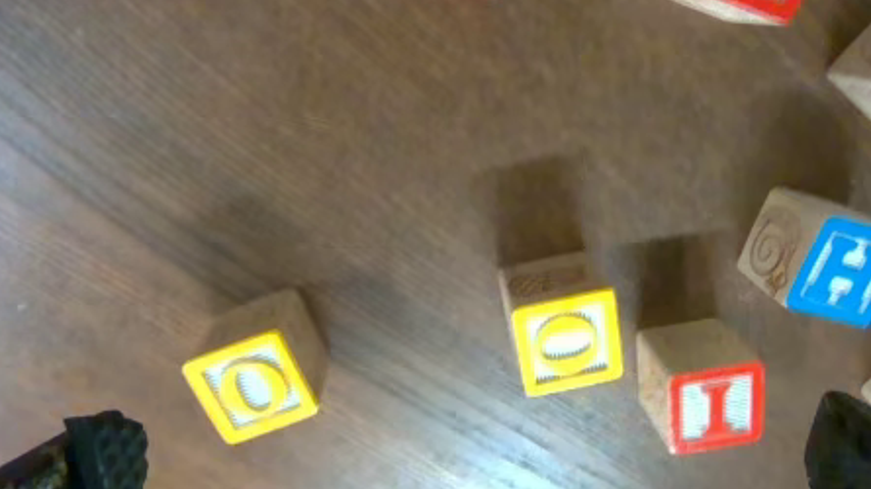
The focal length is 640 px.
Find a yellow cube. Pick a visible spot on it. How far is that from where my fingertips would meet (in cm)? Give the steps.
Where the fingertips would meet: at (449, 446), depth ≈ 9.5 cm
Yellow cube: at (257, 378), depth ≈ 18.3 cm
Ahead = object depth - fingertip depth = 18.3 - 9.5 = 8.8 cm
Right of the fingertips ≈ -5.6 cm
Down from the fingertips ≈ 1.2 cm
Distance = √(ahead² + right² + down²) = √(8.8² + (-5.6)² + 1.2²) = 10.5 cm
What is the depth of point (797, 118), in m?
0.20
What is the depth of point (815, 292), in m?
0.19
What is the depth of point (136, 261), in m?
0.20
